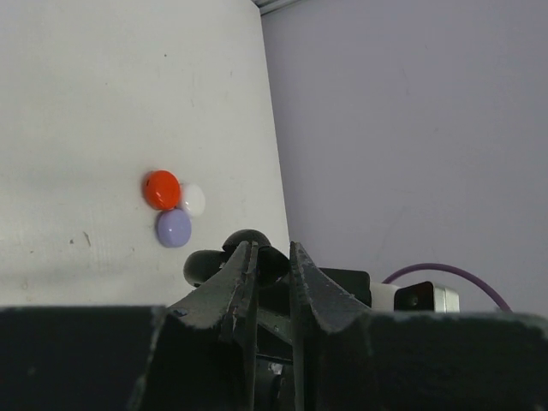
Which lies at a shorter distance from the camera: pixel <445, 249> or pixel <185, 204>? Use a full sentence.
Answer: Out of pixel <445, 249> and pixel <185, 204>, closest to the camera is pixel <185, 204>.
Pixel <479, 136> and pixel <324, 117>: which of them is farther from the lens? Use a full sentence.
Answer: Of pixel <479, 136> and pixel <324, 117>, the one with the larger depth is pixel <324, 117>.
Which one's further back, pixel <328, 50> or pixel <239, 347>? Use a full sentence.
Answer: Between pixel <239, 347> and pixel <328, 50>, the one that lies farther from the camera is pixel <328, 50>.
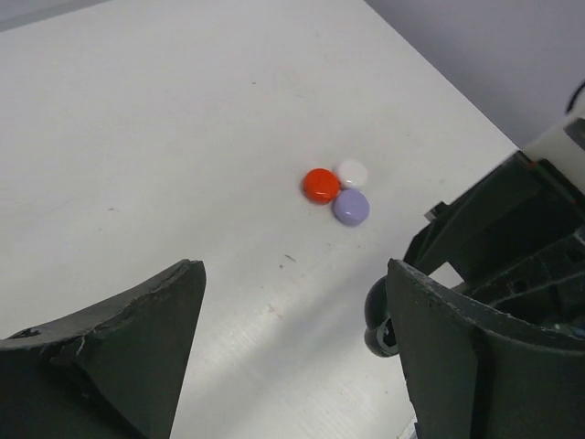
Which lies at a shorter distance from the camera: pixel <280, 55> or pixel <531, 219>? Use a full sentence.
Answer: Out of pixel <280, 55> and pixel <531, 219>, closest to the camera is pixel <531, 219>.
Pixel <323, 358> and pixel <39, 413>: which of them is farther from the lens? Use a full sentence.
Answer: Of pixel <323, 358> and pixel <39, 413>, the one with the larger depth is pixel <323, 358>.
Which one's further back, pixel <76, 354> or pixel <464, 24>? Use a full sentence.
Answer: Between pixel <464, 24> and pixel <76, 354>, the one that lies farther from the camera is pixel <464, 24>.
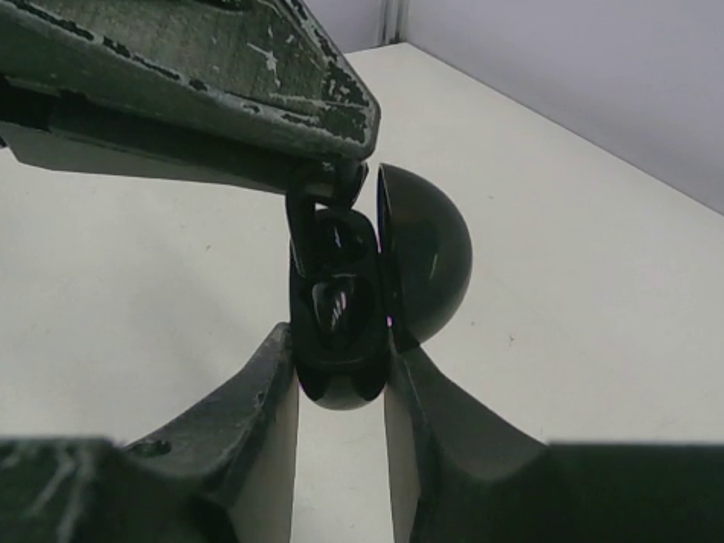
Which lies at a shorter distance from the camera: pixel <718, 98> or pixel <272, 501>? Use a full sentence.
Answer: Out of pixel <718, 98> and pixel <272, 501>, closest to the camera is pixel <272, 501>.
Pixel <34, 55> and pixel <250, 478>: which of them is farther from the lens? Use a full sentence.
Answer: Of pixel <34, 55> and pixel <250, 478>, the one with the larger depth is pixel <34, 55>.
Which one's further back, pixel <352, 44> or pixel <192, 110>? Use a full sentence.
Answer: Between pixel <192, 110> and pixel <352, 44>, the one that lies farther from the camera is pixel <352, 44>.
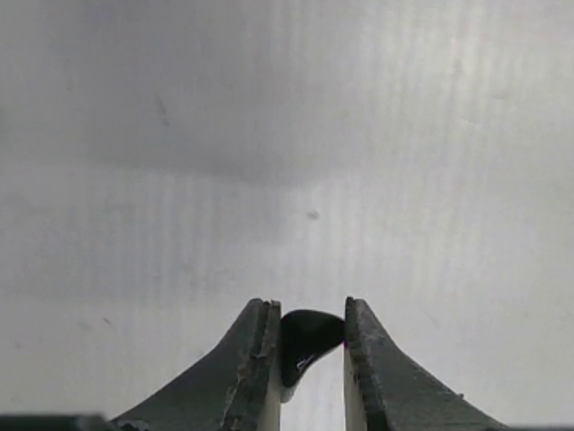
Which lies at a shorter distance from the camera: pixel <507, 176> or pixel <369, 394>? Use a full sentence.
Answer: Out of pixel <507, 176> and pixel <369, 394>, closest to the camera is pixel <369, 394>.
